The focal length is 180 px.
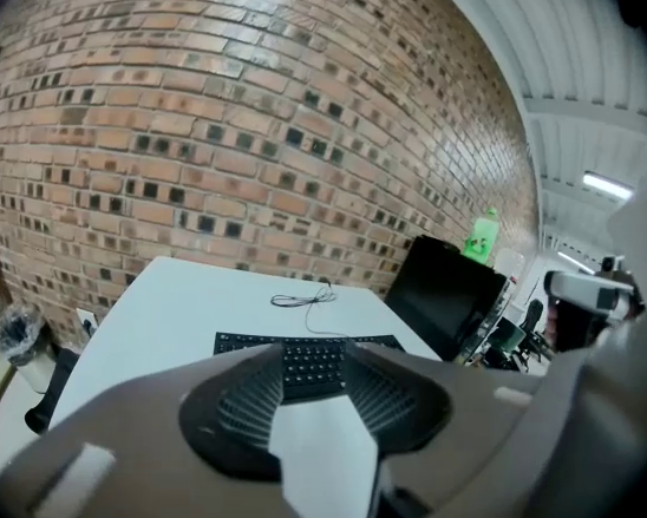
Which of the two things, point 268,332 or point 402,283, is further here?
point 402,283

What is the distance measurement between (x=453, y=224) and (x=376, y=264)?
54.9 cm

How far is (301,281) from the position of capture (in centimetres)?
60.8

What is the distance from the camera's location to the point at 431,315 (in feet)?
1.994

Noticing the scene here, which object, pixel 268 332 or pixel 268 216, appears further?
pixel 268 216

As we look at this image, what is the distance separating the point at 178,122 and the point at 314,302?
609 millimetres

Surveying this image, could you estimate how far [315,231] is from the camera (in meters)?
0.563

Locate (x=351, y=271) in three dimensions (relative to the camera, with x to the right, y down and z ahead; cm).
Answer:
(10.9, 5.1, 69.4)

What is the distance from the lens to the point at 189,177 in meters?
0.356

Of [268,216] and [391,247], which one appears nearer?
[268,216]

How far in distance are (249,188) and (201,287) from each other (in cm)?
28.6

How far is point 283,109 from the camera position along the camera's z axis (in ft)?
1.231

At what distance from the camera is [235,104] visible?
1.068ft

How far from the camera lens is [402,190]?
2.060 ft

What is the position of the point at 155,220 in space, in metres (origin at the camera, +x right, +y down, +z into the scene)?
(-0.450, -0.107, 0.355)

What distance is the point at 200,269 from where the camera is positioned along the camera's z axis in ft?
1.411

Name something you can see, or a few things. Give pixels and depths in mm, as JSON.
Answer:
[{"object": "keyboard", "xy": [243, 341], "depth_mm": 263}]

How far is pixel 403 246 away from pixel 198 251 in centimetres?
77.1
